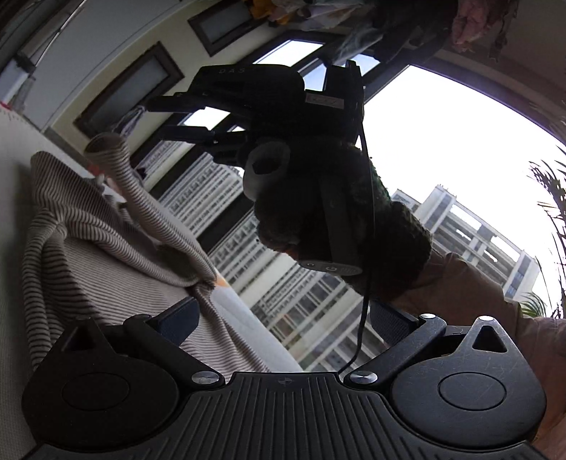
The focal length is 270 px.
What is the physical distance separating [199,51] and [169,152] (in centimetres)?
95.1

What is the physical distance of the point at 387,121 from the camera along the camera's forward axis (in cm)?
145.1

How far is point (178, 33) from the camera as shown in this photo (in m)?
1.662

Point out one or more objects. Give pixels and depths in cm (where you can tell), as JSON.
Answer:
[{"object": "large window", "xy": [444, 140]}, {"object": "padded mat", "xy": [10, 220]}, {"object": "brown-and-white striped garment", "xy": [102, 249], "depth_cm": 22.5}]

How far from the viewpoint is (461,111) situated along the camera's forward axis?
1314 millimetres

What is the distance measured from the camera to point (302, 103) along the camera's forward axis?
188 millimetres

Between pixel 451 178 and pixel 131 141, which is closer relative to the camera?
pixel 451 178

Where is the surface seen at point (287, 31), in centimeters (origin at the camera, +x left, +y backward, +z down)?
(-4.2, -221.2, -205.2)

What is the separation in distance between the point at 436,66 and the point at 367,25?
2.382 ft

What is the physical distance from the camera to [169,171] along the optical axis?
173.6 centimetres

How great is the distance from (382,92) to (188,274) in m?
1.728

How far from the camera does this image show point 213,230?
1344 mm

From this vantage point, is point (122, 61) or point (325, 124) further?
point (122, 61)

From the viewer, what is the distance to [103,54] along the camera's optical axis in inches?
53.01

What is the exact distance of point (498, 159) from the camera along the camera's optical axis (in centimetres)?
114.3

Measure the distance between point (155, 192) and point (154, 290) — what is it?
1.657 metres

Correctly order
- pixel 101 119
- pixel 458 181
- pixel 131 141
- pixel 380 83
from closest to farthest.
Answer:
pixel 458 181
pixel 380 83
pixel 101 119
pixel 131 141

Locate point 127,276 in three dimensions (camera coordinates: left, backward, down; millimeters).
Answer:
(164, -246, 49)
